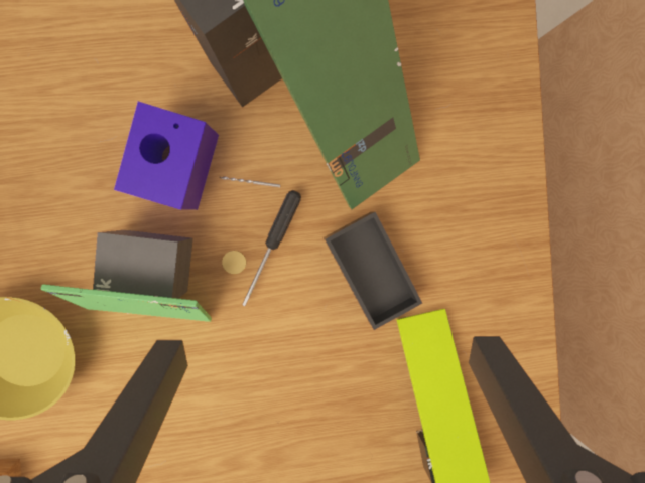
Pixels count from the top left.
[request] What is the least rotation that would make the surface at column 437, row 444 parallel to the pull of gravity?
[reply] 78 degrees
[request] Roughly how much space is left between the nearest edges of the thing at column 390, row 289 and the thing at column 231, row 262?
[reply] 7.7 cm
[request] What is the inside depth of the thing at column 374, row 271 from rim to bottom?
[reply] 2.1 cm
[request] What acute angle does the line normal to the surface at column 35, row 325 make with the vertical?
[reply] 0 degrees
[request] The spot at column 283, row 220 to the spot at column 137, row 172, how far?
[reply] 12.8 cm
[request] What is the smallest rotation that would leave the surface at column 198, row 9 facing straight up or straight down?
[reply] 0 degrees
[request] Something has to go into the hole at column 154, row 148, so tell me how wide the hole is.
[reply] 2.4 cm
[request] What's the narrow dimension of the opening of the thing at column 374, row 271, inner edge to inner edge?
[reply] 4.6 cm
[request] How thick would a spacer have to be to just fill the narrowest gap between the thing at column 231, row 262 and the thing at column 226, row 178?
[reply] 6.5 cm
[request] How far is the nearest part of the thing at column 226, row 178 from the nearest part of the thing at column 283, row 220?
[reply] 1.0 cm
